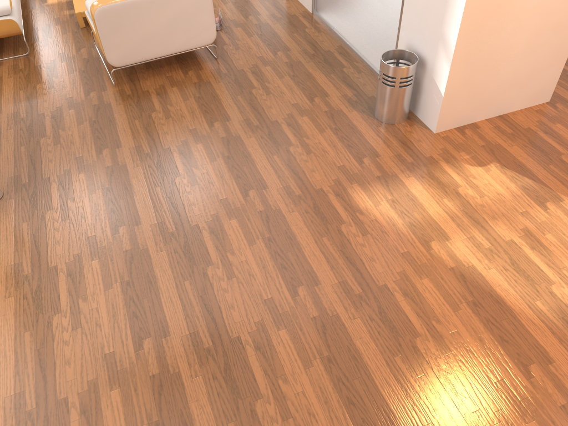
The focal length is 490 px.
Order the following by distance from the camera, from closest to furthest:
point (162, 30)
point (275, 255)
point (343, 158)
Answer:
point (275, 255), point (343, 158), point (162, 30)

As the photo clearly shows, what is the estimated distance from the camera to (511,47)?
317cm

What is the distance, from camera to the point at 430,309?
8.02 ft

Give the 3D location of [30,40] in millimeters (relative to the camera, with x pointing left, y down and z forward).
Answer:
(2387, -1625, 4626)

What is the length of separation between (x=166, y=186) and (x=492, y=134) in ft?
7.38

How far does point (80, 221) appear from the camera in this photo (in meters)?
2.94

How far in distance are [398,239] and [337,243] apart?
346 mm

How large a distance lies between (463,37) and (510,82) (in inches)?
26.0

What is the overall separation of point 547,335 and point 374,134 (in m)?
1.71

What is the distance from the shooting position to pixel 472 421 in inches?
81.0

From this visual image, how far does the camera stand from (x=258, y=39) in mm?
4510

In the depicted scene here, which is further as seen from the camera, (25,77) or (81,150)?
(25,77)

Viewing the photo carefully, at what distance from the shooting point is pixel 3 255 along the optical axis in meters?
2.77

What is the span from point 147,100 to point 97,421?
2506 millimetres

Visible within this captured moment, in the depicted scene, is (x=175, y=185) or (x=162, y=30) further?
(x=162, y=30)

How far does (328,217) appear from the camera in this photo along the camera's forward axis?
2.91m

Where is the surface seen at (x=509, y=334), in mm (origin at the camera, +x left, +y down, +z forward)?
(-1071, 575, 2336)

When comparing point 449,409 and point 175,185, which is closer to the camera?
point 449,409

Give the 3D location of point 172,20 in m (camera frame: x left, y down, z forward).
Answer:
(0.87, -1.50, 3.82)

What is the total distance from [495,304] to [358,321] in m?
0.69

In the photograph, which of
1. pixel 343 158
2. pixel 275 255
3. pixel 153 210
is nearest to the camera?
pixel 275 255

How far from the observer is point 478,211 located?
2.91 m

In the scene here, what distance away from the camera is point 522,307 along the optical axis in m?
2.44
